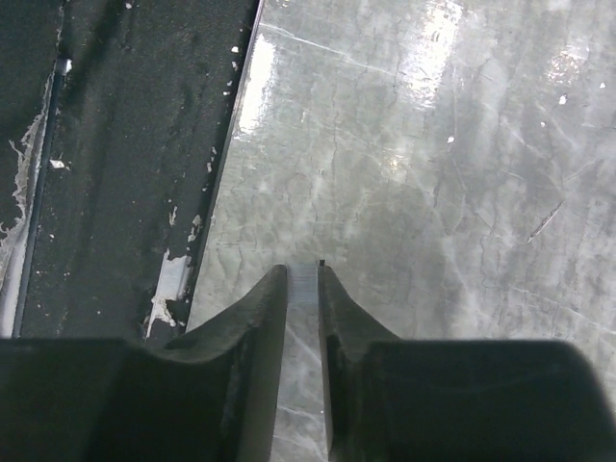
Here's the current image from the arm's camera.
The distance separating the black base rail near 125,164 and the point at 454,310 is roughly 14.2 centimeters.
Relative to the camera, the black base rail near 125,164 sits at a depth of 14.2 centimeters.
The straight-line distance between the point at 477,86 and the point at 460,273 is 7.3 centimeters.
